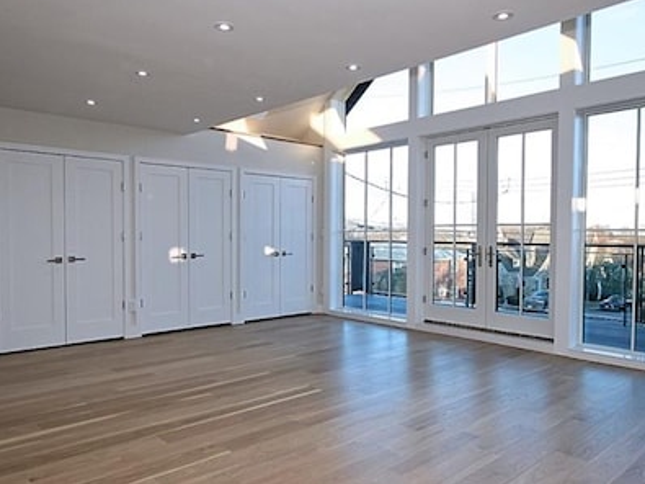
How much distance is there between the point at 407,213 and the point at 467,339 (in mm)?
1800

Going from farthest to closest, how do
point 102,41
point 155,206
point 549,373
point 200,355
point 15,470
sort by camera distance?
point 155,206
point 200,355
point 549,373
point 102,41
point 15,470

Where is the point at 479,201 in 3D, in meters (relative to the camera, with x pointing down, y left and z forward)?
(-0.46, -1.83, 5.96)

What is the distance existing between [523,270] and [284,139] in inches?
150

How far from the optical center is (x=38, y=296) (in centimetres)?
552

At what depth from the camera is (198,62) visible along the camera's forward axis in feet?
12.9

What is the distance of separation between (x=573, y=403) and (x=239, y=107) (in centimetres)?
396

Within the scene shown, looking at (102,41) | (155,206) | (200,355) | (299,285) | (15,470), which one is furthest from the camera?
(299,285)

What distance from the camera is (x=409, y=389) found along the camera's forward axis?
397 cm

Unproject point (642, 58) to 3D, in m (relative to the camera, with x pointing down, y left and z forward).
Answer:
(-1.65, -2.89, 4.60)

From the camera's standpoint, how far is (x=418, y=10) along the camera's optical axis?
9.74ft

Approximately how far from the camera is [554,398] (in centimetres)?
372

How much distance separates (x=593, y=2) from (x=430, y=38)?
97cm

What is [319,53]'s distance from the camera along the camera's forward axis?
369cm

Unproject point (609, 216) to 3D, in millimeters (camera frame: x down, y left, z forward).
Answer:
(-243, -2766, 4893)

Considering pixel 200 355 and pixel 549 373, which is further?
pixel 200 355

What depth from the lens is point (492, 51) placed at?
580 centimetres

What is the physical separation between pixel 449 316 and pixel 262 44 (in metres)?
4.04

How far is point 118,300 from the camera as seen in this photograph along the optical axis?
607 centimetres

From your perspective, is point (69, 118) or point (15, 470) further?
point (69, 118)

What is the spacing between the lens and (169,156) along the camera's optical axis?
6.43 m

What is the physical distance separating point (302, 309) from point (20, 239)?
150 inches

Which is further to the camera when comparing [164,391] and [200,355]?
[200,355]
